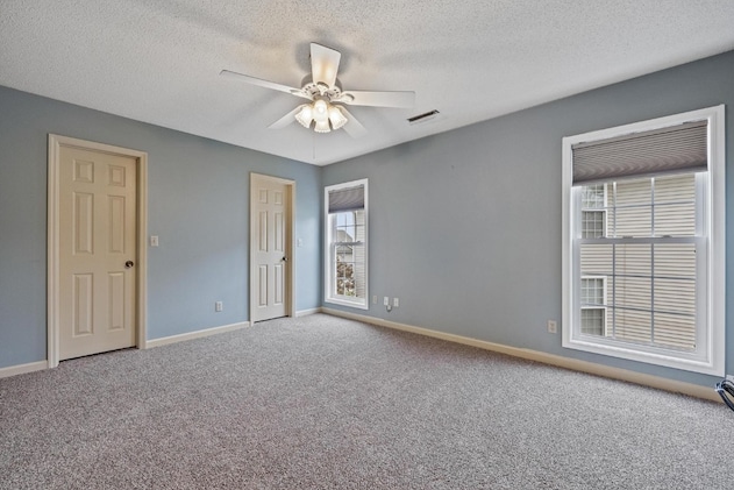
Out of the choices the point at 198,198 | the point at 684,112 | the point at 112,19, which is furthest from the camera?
the point at 198,198

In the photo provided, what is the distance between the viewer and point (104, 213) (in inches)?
130

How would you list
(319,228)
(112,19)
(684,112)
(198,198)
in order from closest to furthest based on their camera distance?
(112,19), (684,112), (198,198), (319,228)

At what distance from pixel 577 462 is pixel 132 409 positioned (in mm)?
2777

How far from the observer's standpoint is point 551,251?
303cm

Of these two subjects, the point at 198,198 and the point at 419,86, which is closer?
the point at 419,86

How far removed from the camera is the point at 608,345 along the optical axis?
278cm

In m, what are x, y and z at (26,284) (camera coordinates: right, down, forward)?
(-3.05, 0.35, 2.79)

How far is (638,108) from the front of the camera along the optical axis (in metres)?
2.60

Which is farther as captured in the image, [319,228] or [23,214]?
[319,228]

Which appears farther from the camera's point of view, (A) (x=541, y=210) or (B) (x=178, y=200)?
(B) (x=178, y=200)

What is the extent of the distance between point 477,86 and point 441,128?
39.2 inches

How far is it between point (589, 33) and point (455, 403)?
2.65 meters

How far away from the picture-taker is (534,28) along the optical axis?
6.61ft

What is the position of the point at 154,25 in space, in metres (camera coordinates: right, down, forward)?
(-1.34, -1.39, 1.98)

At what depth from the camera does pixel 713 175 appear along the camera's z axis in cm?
231

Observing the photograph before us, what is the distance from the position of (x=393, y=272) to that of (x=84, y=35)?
3655 mm

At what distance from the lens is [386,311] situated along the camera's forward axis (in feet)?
14.6

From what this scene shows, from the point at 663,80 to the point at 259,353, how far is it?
430 cm

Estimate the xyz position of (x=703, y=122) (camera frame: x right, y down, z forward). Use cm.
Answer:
(252, -92, 238)

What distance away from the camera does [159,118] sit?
3379 millimetres

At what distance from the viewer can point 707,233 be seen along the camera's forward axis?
2384 millimetres

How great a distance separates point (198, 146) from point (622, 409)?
485 cm
